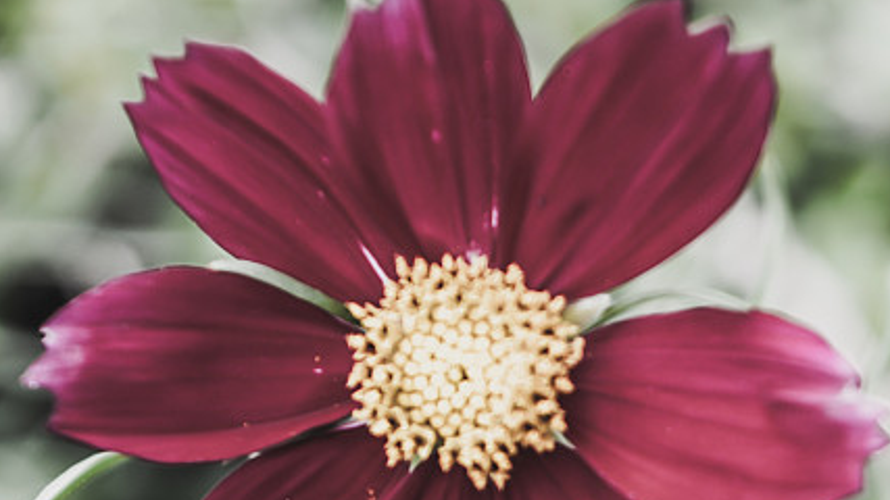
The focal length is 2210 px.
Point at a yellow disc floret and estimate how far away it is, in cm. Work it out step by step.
Location: (463, 367)
Edges: (349, 336), (570, 392)
Size in pixels = √((570 − 349)² + (392 − 336)²) = 228 px
True size ≈ 1.7 cm
Depth = focal length × true size / size in pixels = 2210 × 1.7 / 228 = 16.5 cm
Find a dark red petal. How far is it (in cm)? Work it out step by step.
Location: (190, 365)
Edges: (32, 365), (349, 365)
Size in pixels = 349 − 32 = 317 px
True size ≈ 2.3 cm
Depth = focal length × true size / size in pixels = 2210 × 2.3 / 317 = 16.0 cm
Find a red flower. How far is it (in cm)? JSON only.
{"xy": [457, 367], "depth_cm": 16.6}
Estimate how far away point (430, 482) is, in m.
0.167
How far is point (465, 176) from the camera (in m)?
0.164
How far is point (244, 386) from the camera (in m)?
0.161
